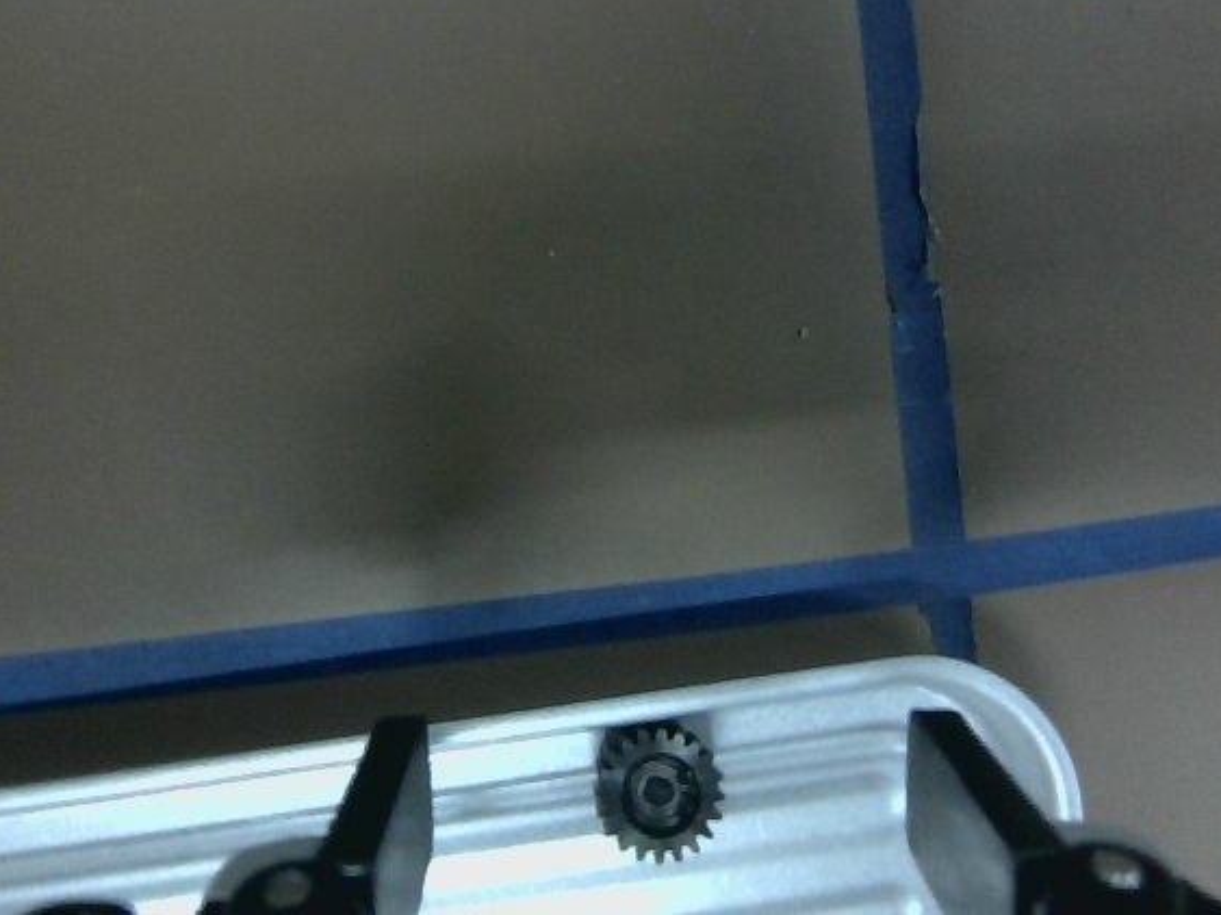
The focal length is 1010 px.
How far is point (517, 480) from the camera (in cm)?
17.7
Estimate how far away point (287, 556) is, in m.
0.17
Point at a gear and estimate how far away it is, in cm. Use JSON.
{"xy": [660, 779], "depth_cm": 16.7}
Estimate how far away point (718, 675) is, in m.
0.18
